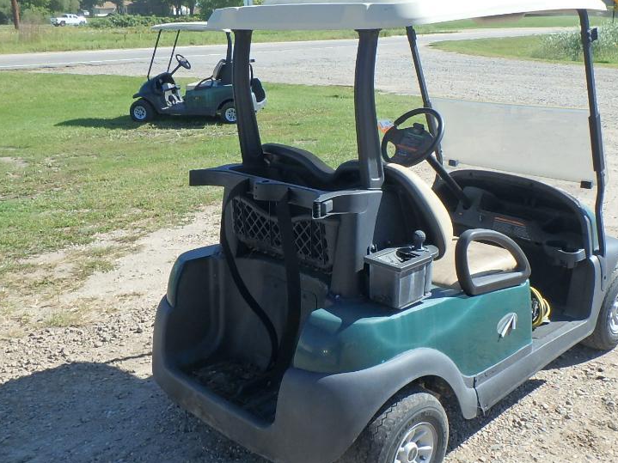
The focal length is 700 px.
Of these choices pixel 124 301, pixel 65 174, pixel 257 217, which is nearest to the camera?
pixel 257 217

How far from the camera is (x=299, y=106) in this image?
41.6 ft

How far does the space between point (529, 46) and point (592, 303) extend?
2810 cm

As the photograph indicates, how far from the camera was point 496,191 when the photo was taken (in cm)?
386

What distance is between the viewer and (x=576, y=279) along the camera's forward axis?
353cm

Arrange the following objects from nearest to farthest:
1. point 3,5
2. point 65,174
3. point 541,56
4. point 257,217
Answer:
point 257,217
point 65,174
point 541,56
point 3,5

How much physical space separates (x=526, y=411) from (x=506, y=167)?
139 centimetres

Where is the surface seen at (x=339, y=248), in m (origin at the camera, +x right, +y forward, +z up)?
(0.11, 2.57, -0.06)

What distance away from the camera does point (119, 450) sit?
3.07m

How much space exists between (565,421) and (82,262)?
359 centimetres

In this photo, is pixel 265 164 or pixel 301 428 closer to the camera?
pixel 301 428

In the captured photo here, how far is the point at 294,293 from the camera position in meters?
2.67

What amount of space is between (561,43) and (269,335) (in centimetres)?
2491

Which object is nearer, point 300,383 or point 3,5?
point 300,383

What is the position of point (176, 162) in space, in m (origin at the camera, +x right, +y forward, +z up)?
(-1.60, 8.54, 0.83)

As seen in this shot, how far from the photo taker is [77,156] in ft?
29.7

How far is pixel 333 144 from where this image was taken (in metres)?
8.99

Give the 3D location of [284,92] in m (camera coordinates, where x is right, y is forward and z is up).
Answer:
(-0.51, 14.93, 2.97)

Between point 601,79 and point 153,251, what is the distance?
15328 mm

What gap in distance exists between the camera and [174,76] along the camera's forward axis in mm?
17654

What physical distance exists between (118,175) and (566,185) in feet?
16.0

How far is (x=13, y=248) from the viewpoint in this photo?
5.58m

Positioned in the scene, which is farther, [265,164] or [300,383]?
[265,164]
